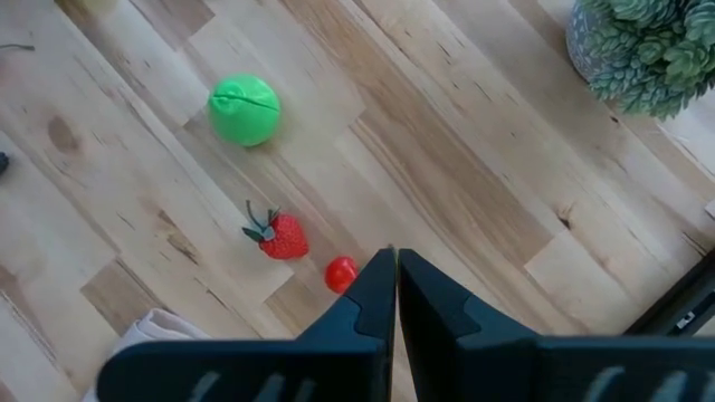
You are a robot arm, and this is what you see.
Question: Swiping the strawberry at 279,236 away from the gripper: right or left, from the camera's view?
Answer: left

Question: Would an arrow drawn from the gripper pointing toward the strawberry at 279,236 aim to the left or right?
Answer: left

Question: Want the green round at 244,105 farther from the image centre? Push it from which side, right or left?
Answer: right

